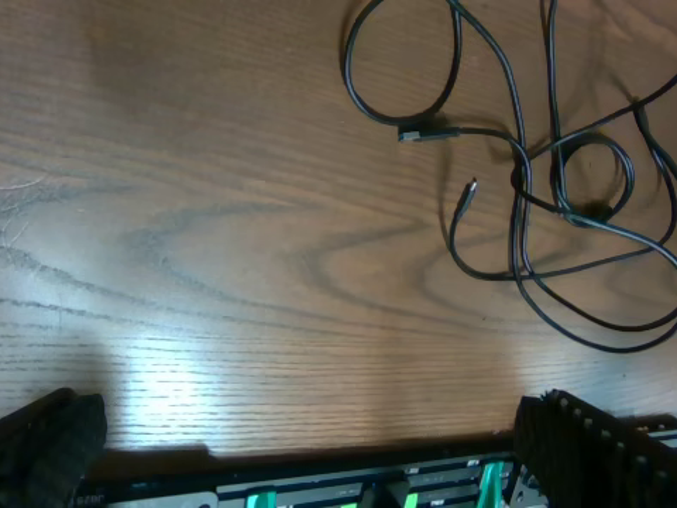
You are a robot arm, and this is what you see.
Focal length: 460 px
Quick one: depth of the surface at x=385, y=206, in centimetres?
I'd estimate 34.7 centimetres.
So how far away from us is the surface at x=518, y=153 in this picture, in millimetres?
That's 385 millimetres.
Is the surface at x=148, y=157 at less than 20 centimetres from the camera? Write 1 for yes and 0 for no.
0
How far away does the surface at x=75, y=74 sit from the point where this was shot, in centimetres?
24.2 centimetres from the camera.
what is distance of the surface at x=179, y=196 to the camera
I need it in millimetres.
Roughly 282 millimetres from the viewpoint.
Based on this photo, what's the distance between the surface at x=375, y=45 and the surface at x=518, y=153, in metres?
It's about 0.155 metres.
